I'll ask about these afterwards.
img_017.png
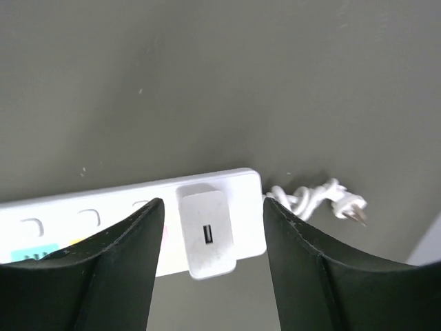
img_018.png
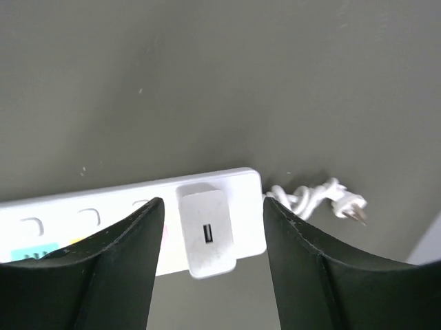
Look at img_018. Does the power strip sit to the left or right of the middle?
left
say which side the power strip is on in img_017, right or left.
left
